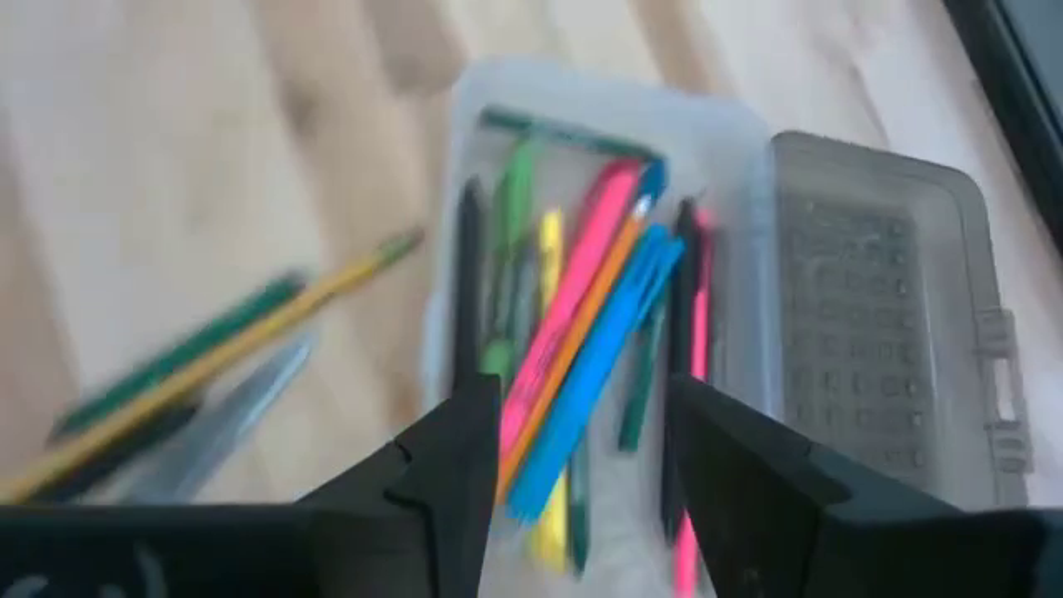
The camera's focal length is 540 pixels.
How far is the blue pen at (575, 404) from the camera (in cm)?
21.5
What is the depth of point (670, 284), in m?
0.231
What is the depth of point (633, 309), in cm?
21.4
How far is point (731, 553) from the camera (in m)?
0.078
